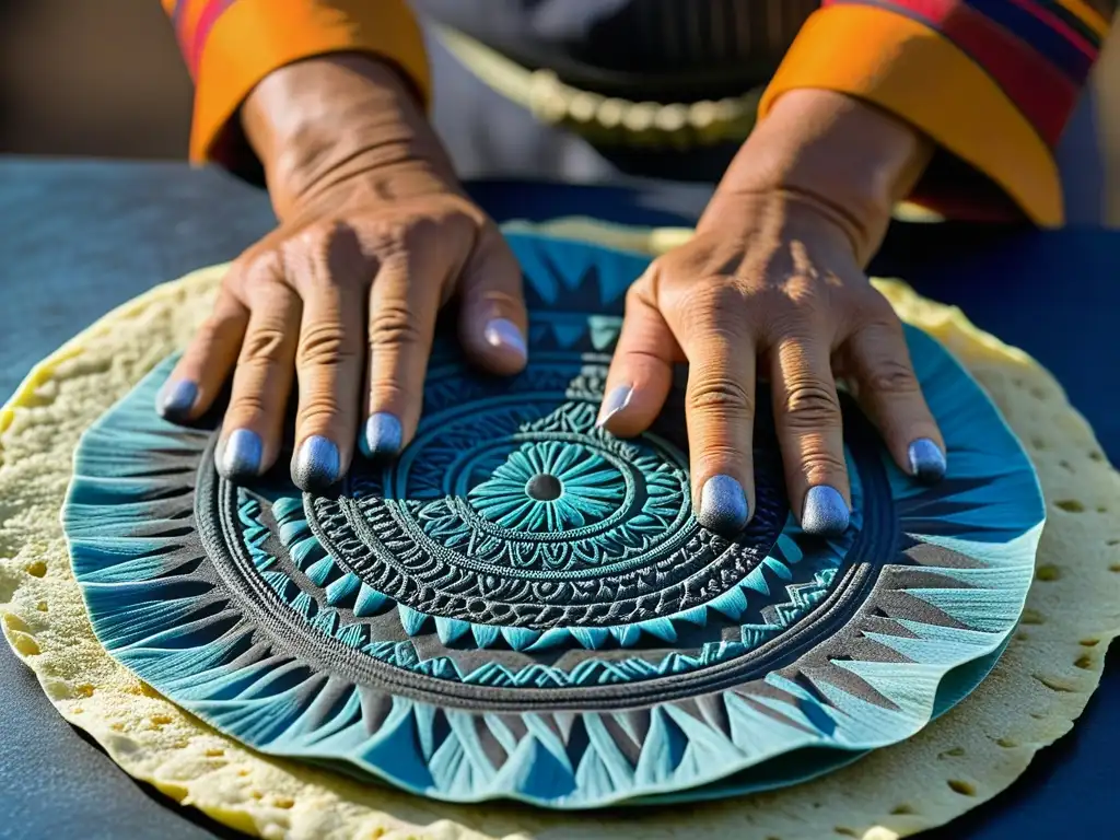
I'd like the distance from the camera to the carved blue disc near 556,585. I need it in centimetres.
About 65.8 centimetres
